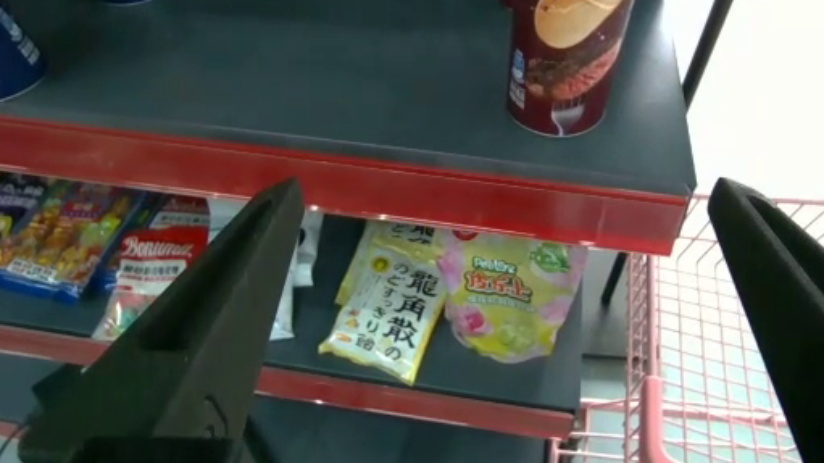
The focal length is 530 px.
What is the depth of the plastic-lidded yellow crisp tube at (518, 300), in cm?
61.8
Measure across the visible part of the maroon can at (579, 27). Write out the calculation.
Actual size ≈ 6.0 cm
Endpoints: (513, 21), (624, 32)
Apparent size = √((624 - 513)² + (32 - 21)²) = 112 px
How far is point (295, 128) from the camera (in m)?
0.338
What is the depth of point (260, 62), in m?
0.387
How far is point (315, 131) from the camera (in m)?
0.337
